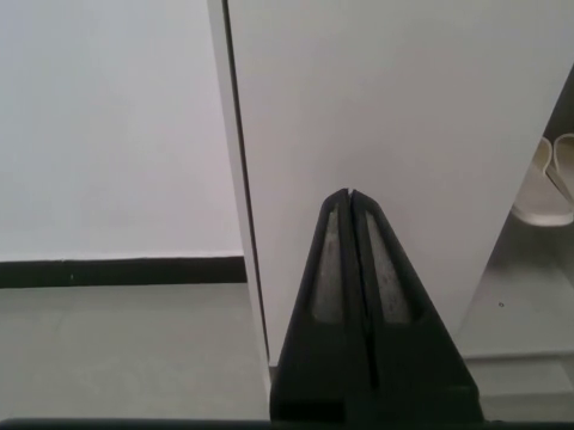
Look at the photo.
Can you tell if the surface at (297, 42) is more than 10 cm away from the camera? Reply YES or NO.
YES.

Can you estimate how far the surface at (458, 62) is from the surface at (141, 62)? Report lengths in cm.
40

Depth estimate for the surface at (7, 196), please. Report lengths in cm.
64

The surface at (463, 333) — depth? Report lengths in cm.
51

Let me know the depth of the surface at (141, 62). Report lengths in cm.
51

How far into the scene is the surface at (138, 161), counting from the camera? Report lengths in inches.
23

